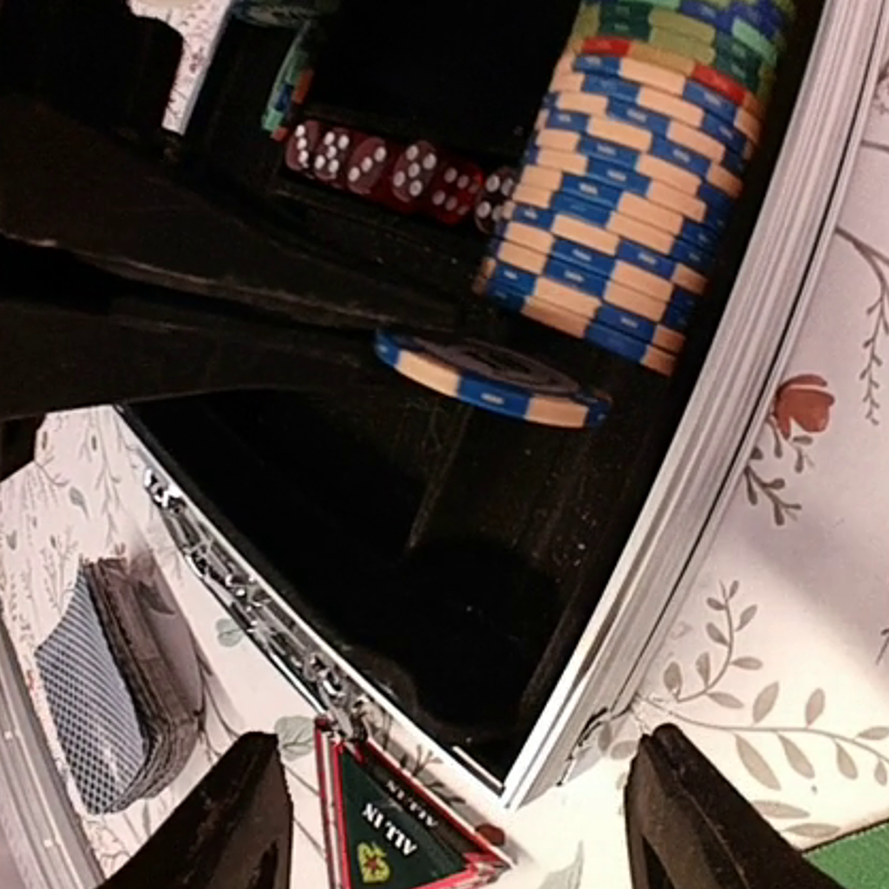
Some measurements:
Operator: What left-right shift would put the TCP in line with the dark triangular marker near (x=398, y=853)?
Robot: left by 1.4 centimetres
Operator: Homework: given the wrist camera view, must the robot's hand move up or down to point directly at the dark triangular marker near (x=398, y=853)?
(1) down
(2) up
Robot: (1)
Operator: What forward distance along the gripper's pointing direction separates the fingertips from the dark triangular marker near (x=398, y=853)?
(1) 6.4 centimetres
(2) 3.4 centimetres
Robot: (2)
